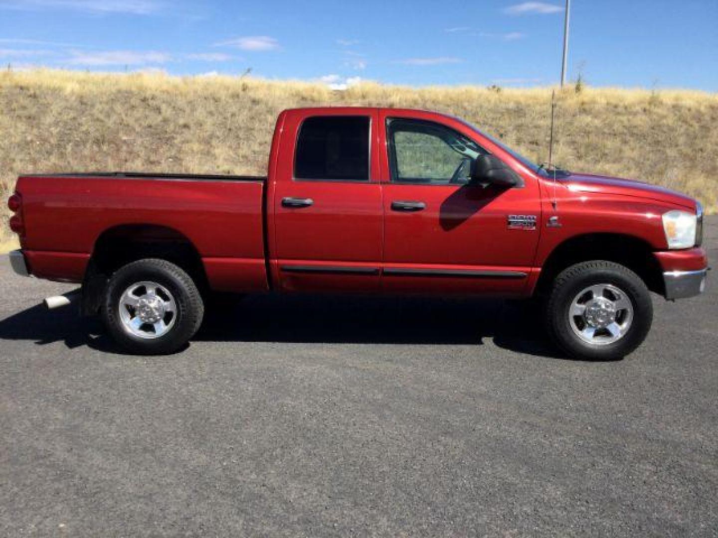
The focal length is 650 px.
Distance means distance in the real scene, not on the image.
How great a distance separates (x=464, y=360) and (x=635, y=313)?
1.41 m

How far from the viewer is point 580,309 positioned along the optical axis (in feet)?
17.2

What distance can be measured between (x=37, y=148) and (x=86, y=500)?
2198cm

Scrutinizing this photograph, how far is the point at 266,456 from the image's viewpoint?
3.58 m

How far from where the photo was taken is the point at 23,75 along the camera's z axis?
28703mm

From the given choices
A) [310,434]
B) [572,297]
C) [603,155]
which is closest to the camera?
[310,434]

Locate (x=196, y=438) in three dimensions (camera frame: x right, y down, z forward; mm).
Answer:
(-954, 995, 3816)

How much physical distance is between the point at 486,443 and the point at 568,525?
0.85 m

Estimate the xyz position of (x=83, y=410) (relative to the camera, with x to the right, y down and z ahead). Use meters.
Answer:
(-1.79, 0.92, 4.22)

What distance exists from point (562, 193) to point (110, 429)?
3.68m

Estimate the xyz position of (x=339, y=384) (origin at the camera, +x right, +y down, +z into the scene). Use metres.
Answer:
(-0.14, 0.83, 4.69)

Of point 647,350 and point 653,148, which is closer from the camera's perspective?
point 647,350

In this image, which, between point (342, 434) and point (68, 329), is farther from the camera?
point (68, 329)

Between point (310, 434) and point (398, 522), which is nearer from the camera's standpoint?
point (398, 522)

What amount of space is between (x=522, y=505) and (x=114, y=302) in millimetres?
3690

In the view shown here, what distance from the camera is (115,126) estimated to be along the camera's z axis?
24578mm

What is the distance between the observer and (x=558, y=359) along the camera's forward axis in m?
5.32

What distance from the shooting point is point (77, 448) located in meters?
3.68

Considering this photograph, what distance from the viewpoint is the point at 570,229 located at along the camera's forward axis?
5.10 meters

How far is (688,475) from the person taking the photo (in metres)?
3.40

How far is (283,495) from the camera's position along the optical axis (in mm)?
3188

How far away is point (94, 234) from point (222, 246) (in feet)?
3.45

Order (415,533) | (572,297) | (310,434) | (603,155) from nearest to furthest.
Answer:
(415,533), (310,434), (572,297), (603,155)
